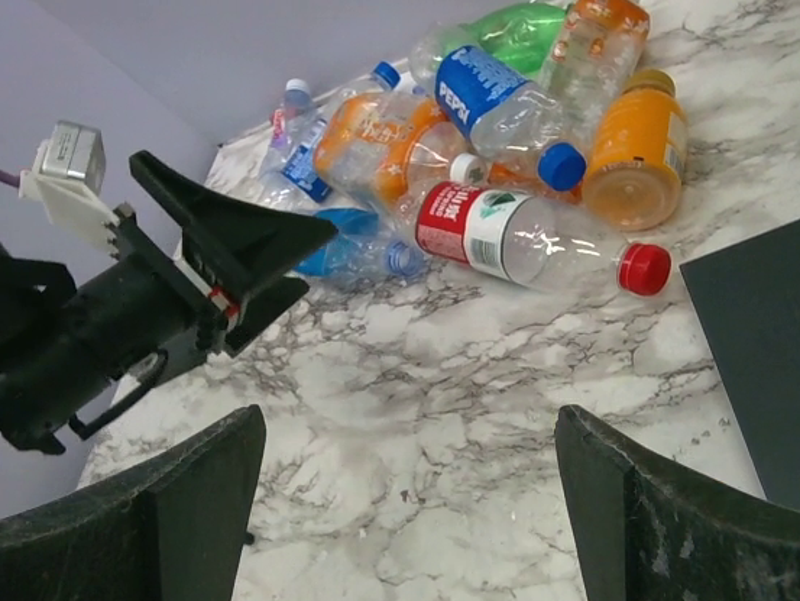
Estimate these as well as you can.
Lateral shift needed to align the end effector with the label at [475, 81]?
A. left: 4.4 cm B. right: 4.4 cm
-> B
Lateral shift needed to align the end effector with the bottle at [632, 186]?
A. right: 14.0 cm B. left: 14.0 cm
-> A
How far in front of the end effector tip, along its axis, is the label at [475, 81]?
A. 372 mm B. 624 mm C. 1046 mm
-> A
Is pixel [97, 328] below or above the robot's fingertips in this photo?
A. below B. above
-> B
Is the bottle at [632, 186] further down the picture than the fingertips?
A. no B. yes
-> A
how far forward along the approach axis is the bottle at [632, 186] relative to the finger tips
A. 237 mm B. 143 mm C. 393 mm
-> A
